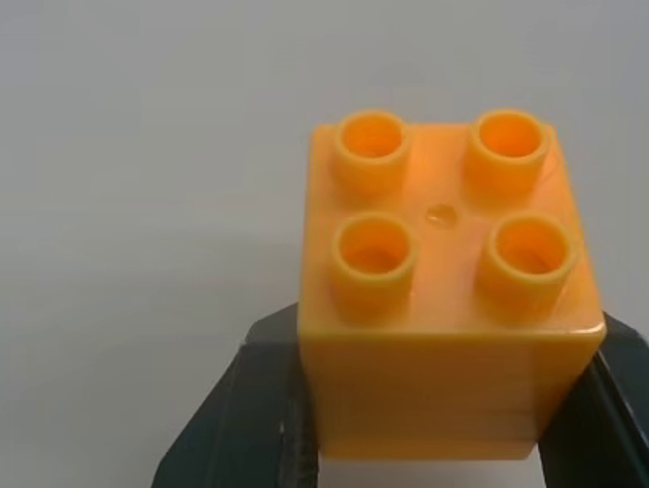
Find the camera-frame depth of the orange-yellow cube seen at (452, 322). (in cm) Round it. 7 cm or so.
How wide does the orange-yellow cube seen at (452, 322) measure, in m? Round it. That'd be about 0.03 m.
